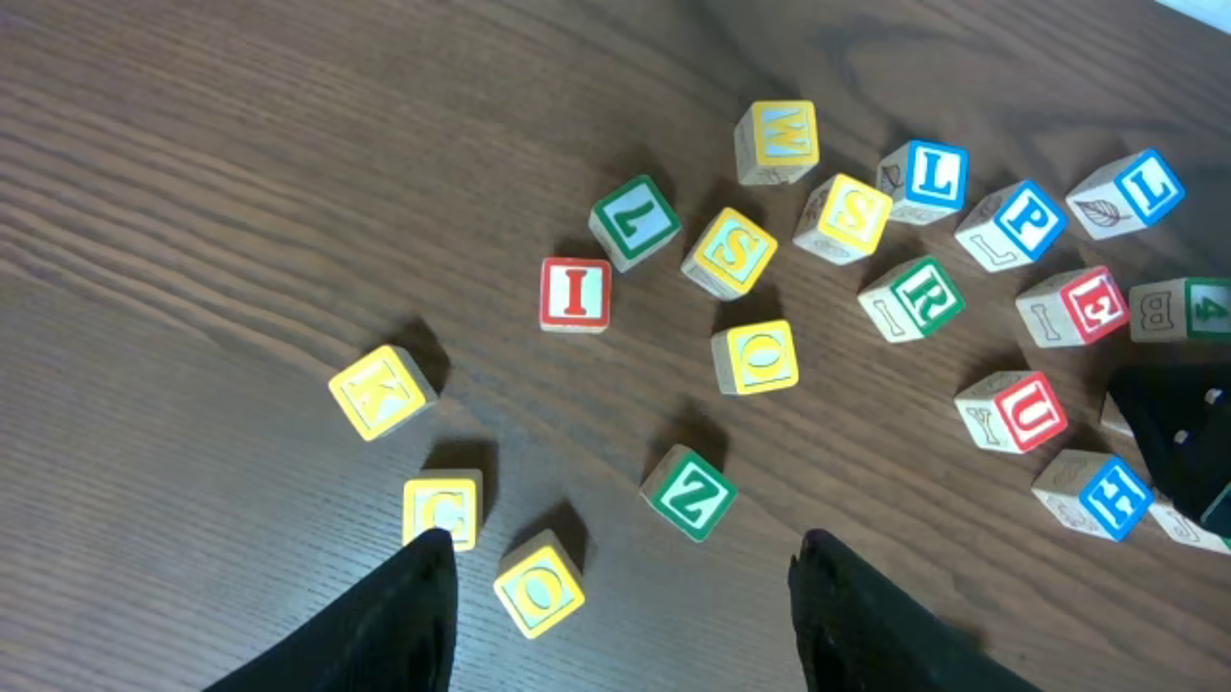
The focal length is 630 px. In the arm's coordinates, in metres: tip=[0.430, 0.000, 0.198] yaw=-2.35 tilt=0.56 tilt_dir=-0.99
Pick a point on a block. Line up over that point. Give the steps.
Block: pixel (541, 594)
Where the gripper would land: (559, 455)
Error right in the picture ~ -0.007 m
Error up in the picture ~ -0.055 m
Picture right, in the arm's axes = (cos(yaw), sin(yaw)) = (cos(-2.35), sin(-2.35)) = (-0.703, -0.711)
Picture up, in the arm's axes = (-sin(yaw), cos(yaw)) = (0.711, -0.703)
Move = error right * picture right + error up * picture up = -0.007 * (-0.703, -0.711) + (-0.055) * (0.711, -0.703) = (-0.034, 0.044) m
Target = tip + move = (0.430, 0.000) + (-0.034, 0.044) = (0.396, 0.044) m
Distance to move = sqrt((-0.034)**2 + 0.044**2) = 0.056 m
Lined up already (within 0.02 m)? 0.056 >= 0.02, so no
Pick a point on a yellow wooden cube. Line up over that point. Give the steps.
Yellow wooden cube: pixel (381, 391)
Where the gripper would land: (559, 455)
Error right in the picture ~ -0.075 m
Error up in the picture ~ 0.029 m
Picture right, in the arm's axes = (cos(yaw), sin(yaw)) = (cos(-2.35), sin(-2.35)) = (-0.703, -0.711)
Picture up, in the arm's axes = (-sin(yaw), cos(yaw)) = (0.711, -0.703)
Move = error right * picture right + error up * picture up = -0.075 * (-0.703, -0.711) + 0.029 * (0.711, -0.703) = (0.073, 0.033) m
Target = tip + move = (0.430, 0.000) + (0.073, 0.033) = (0.503, 0.033) m
Distance to move = sqrt(0.073**2 + 0.033**2) = 0.080 m
Lined up already (within 0.02 m)? 0.080 >= 0.02, so no
